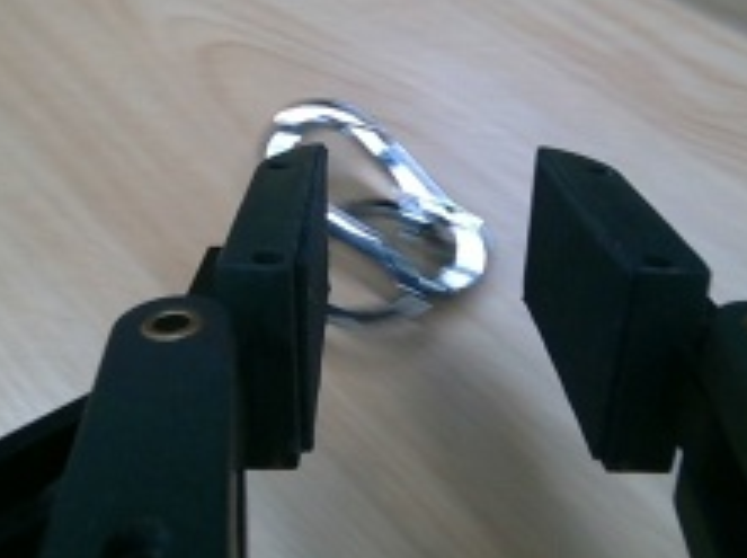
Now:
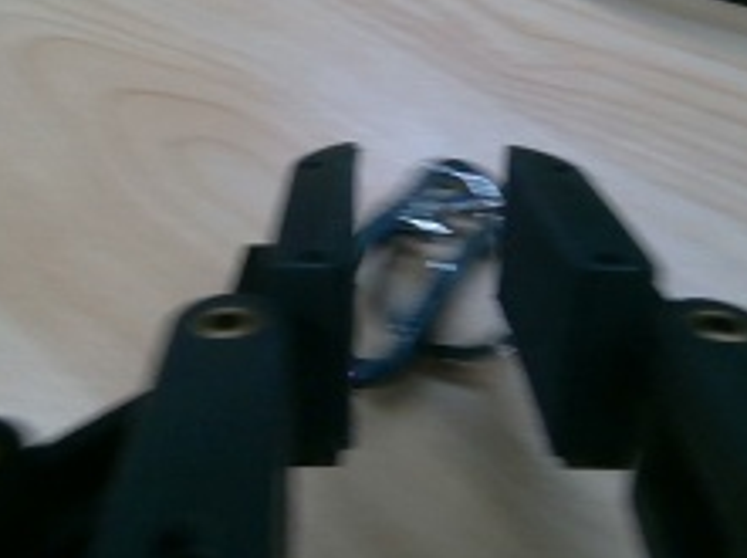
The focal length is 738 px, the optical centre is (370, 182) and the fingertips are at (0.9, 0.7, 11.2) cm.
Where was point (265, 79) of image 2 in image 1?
[443, 102]
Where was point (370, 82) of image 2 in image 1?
[549, 114]
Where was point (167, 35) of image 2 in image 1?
[345, 50]
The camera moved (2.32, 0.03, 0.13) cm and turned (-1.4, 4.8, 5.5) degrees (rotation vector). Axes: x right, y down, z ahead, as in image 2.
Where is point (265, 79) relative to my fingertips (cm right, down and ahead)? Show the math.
Match in image 1: (443, 102)
Lens distortion: small
Corrected for the turn = (443, 102) rotated by (1.4, -4.8, -5.5) degrees = (372, 80)
Shift in x = 372 − 265 = 107 px
Pixels from centre = 372 − 370 = 2 px
Depth = (focal length × move right − pixels from centre × move ahead) ÷ shift = (738 × 2.32 − 2 × 0.13) ÷ 107 = (1712.16 − 0.26) ÷ 107 = 1711.9 ÷ 107 = 16.0 cm
Right of the camera = (x − centre x) × depth ÷ focal length = (265 − 370) × 16.0 ÷ 738 = -2.3 cm
Down from the camera = (y − centre y) × depth ÷ focal length = (79 − 182) × 16.0 ÷ 738 = -2.2 cm
From the fingertips = (right, down, depth) − fingertips = (-2.3, -2.2, 16.0) − (0.9, 0.7, 11.2) = (-3.2, -2.9, 4.8) cm
Would the fingertips close on that exact spot? no
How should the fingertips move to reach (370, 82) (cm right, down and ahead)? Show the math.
Match in image 1: (549, 114)
Lens distortion: small
Corrected for the turn = (549, 114) rotated by (1.4, -4.8, -5.5) degrees = (477, 83)
Shift in x = 477 − 370 = 107 px
Pixels from centre = 477 − 370 = 107 px
Depth = (focal length × move right − pixels from centre × move ahead) ÷ shift = (738 × 2.32 − 107 × 0.13) ÷ 107 = (1712.16 − 13.91) ÷ 107 = 1698.25 ÷ 107 = 15.9 cm
Right of the camera = (x − centre x) × depth ÷ focal length = (370 − 370) × 15.9 ÷ 738 = 0.0 cm
Down from the camera = (y − centre y) × depth ÷ focal length = (82 − 182) × 15.9 ÷ 738 = -2.2 cm
From the fingertips = (right, down, depth) − fingertips = (0.0, -2.2, 15.9) − (0.9, 0.7, 11.2) = (-0.9, -2.9, 4.7) cm
Would the fingertips close on that exact spot? no
